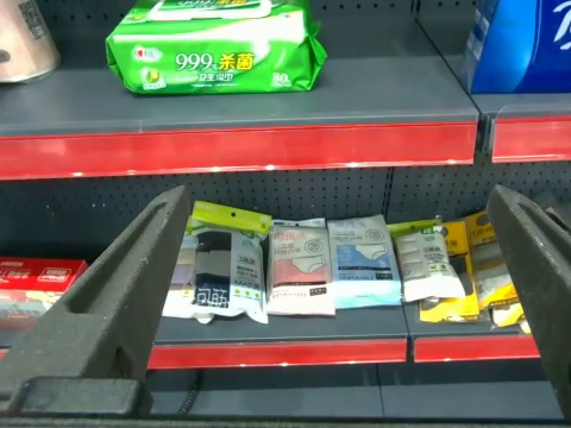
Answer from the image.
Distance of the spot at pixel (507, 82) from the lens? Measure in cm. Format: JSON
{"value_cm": 36.8}
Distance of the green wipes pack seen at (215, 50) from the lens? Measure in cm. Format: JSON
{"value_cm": 37.6}
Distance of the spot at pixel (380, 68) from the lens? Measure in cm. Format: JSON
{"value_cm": 43.7}
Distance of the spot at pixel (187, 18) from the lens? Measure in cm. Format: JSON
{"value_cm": 36.9}
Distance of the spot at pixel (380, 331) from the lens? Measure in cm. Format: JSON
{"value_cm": 66.0}
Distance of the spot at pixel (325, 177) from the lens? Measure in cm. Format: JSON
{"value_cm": 76.5}
